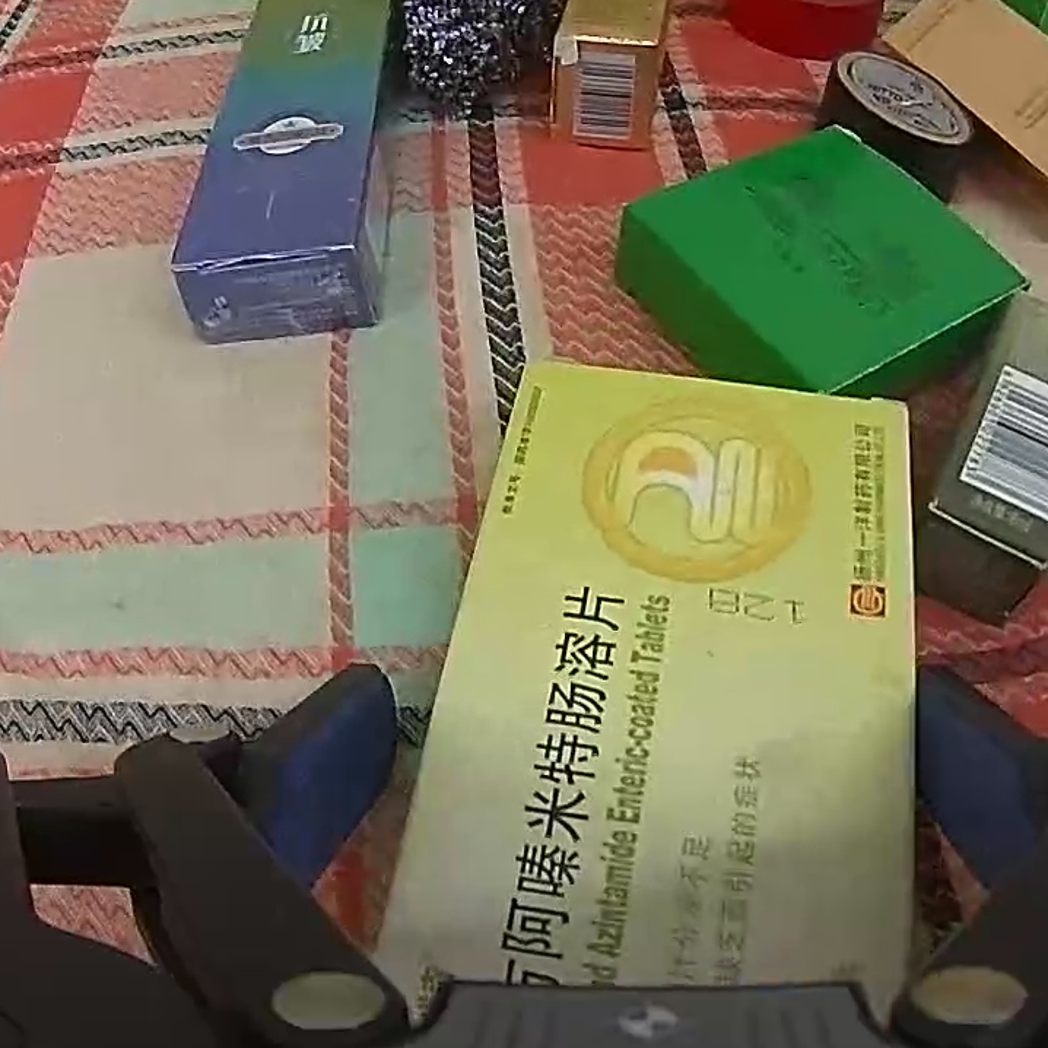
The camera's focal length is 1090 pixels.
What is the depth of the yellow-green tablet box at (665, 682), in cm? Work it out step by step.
Actual size: about 6.3 cm
Opposite edges: (440, 679), (915, 687)
Size in the image = sqrt((915 - 440)^2 + (687 - 679)^2) = 475 px
Distance = focal length * actual size / size in the image = 1090 * 6.3 / 475 = 14.5 cm
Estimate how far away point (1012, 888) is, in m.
0.071
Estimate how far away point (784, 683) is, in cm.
13.8
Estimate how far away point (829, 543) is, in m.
0.153
